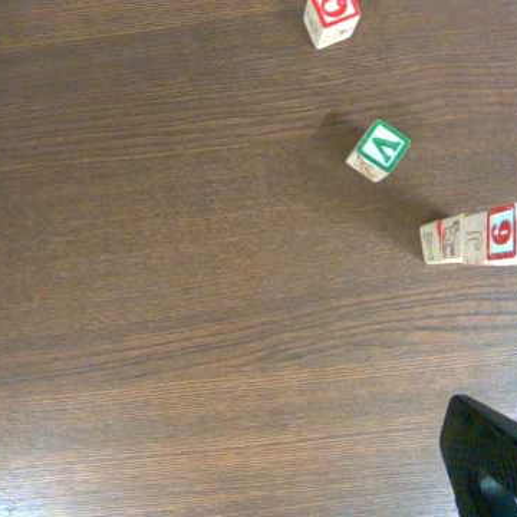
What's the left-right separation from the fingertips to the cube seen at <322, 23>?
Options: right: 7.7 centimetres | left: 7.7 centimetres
right: 7.7 centimetres
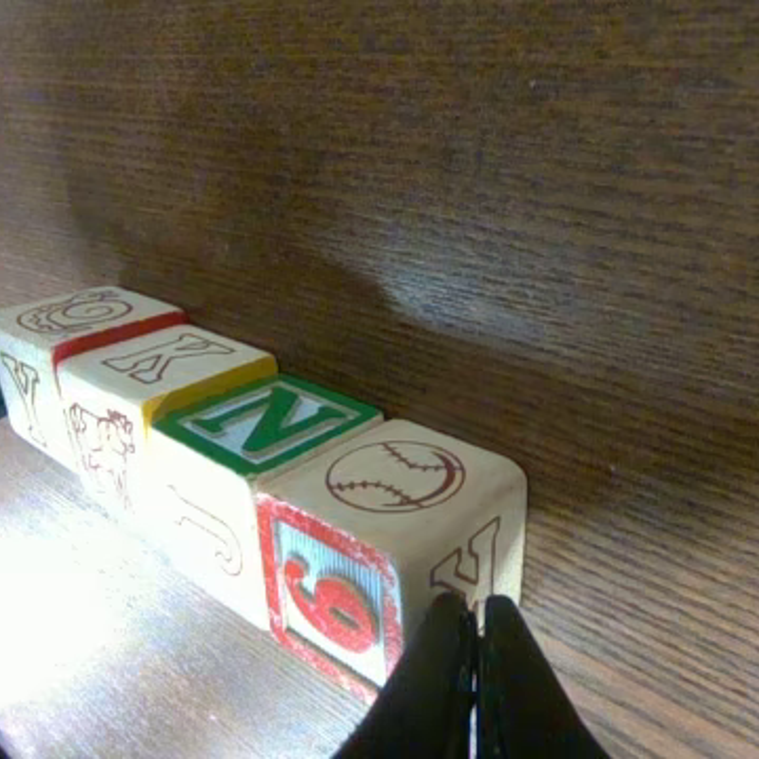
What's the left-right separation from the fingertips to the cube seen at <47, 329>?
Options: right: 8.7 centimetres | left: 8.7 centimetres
left: 8.7 centimetres
